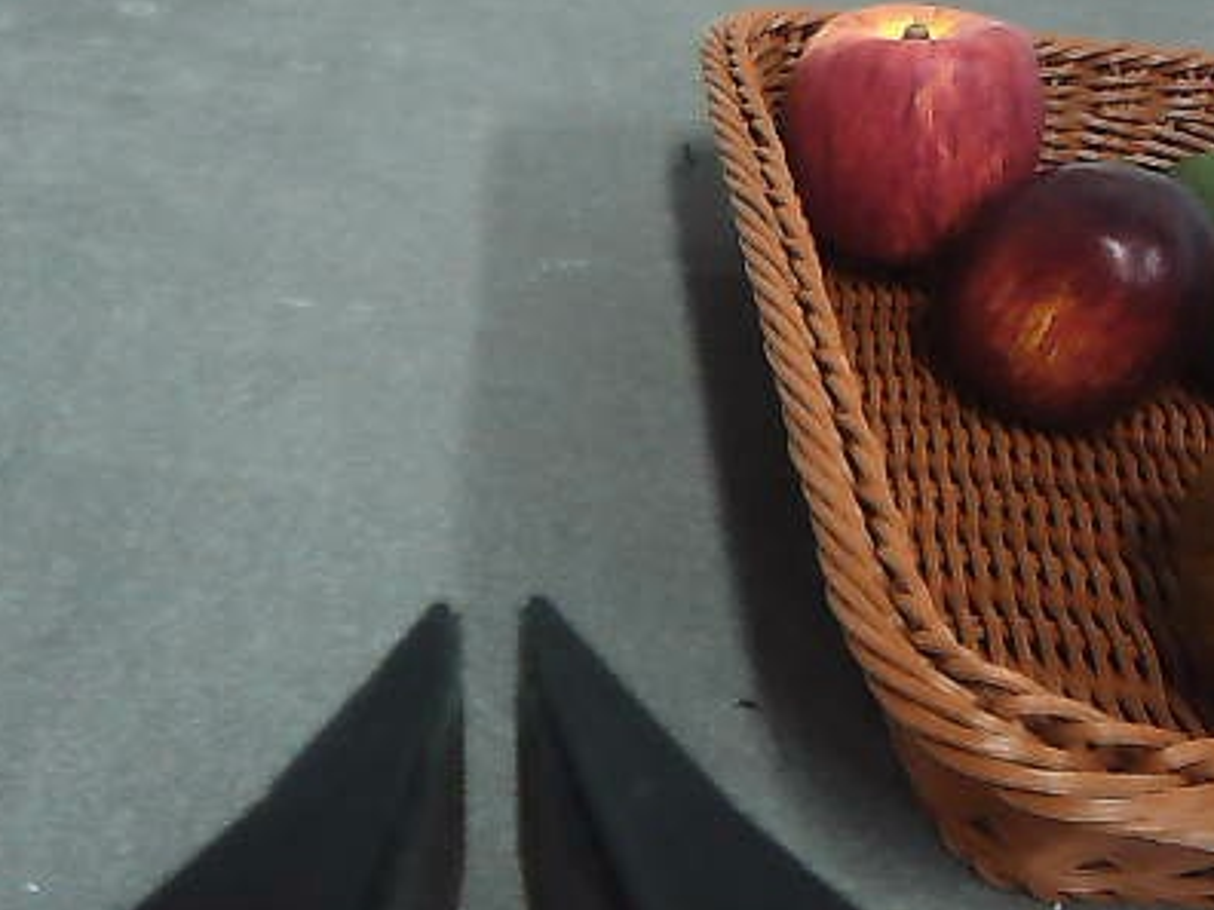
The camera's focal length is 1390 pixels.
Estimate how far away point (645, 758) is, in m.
0.09
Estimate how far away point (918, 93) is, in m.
0.36
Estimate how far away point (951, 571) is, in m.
0.30
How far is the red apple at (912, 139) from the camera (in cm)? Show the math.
Actual span ≈ 7.2 cm
Opposite edges: (912, 4), (912, 261)
Span in the image = 261 − 4 = 257 px
Depth = focal length × actual span ÷ span in the image = 1390 × 7.2 ÷ 257 = 38.9 cm
